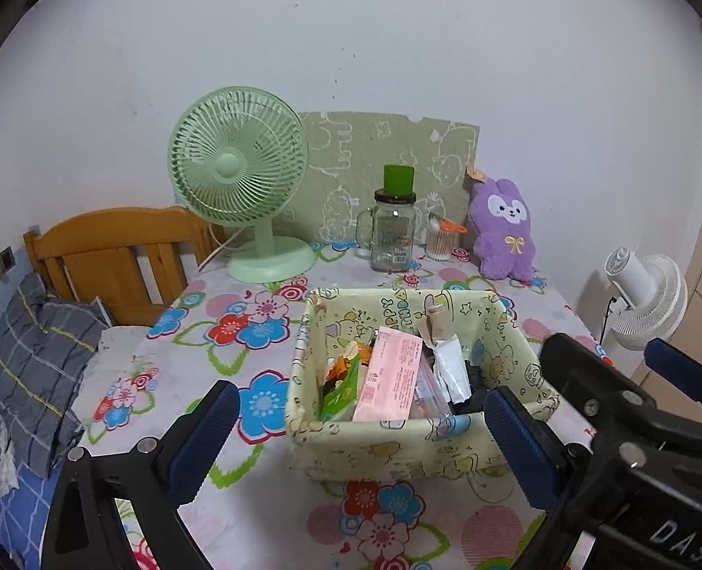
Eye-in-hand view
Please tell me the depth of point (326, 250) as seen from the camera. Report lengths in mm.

609 mm

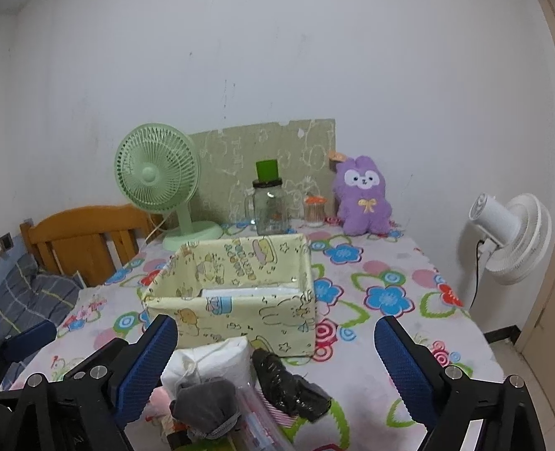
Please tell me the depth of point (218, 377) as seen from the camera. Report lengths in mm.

194 mm

